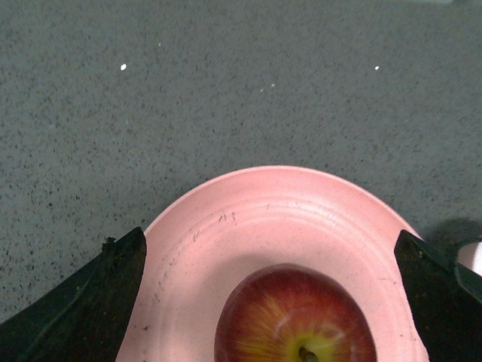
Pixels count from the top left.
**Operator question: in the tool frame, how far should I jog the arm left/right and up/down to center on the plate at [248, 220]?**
Left by 4 mm / down by 66 mm.

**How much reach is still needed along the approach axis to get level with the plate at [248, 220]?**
99 mm.

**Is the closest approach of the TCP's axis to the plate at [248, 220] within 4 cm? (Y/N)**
N.

